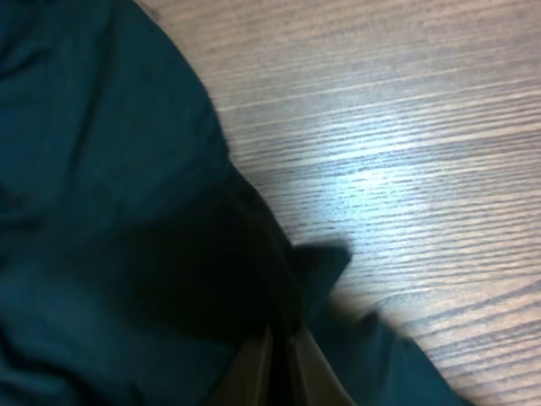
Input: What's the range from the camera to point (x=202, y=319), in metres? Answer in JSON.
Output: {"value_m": 0.248}
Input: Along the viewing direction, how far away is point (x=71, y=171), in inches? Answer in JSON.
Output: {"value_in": 9.9}
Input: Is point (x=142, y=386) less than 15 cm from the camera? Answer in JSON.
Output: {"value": false}
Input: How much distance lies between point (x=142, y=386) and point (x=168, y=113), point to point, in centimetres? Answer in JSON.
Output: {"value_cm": 18.5}
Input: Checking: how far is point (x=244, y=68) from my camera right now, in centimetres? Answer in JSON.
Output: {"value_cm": 24.2}
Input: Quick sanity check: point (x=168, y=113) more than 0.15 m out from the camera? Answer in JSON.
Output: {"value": true}
